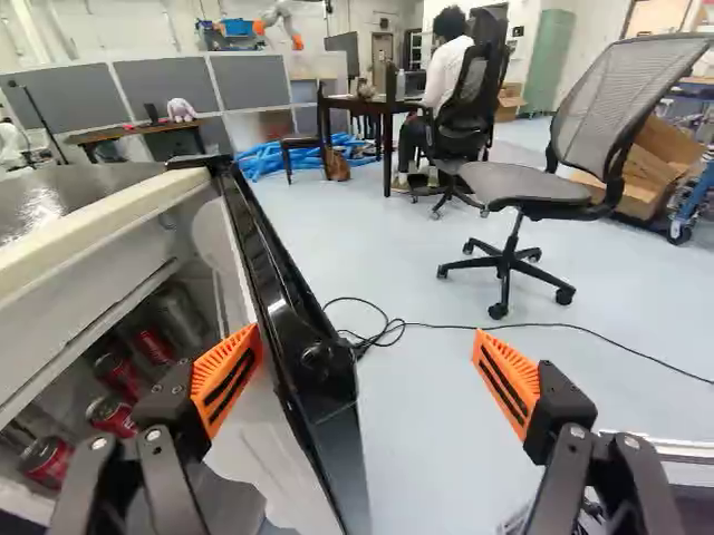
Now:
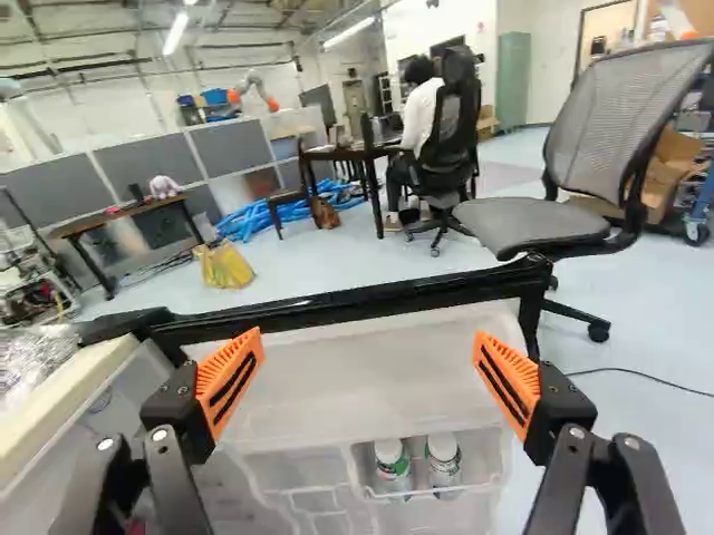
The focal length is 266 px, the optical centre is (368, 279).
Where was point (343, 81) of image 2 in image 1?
[372, 32]
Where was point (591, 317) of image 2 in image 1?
[559, 281]
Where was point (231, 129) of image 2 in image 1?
[252, 62]
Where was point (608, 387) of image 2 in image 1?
[559, 337]
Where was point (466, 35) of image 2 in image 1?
[510, 4]
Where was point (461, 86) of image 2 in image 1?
[490, 49]
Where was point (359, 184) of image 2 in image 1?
[374, 143]
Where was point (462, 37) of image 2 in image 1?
[505, 4]
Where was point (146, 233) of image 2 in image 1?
[158, 155]
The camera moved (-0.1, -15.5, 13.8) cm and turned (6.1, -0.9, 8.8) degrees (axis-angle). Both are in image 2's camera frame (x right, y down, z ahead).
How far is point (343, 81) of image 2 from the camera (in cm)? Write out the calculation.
Same point in image 1: (372, 32)
Lens distortion: small
Corrected for the turn = (372, 32) rotated by (-6.1, 0.9, -8.8) degrees = (343, 82)
Disparity in y = 82 - 81 = 1 px, too small to triangulate
Depth ≈ 704.3 cm
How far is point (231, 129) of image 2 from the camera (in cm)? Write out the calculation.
Same point in image 1: (252, 62)
Lens distortion: small
Corrected for the turn = (252, 62) rotated by (-6.1, 0.9, -8.8) degrees = (238, 125)
Disparity in x = 238 - 231 = 7 px, too small to triangulate
Depth ≈ 306.0 cm
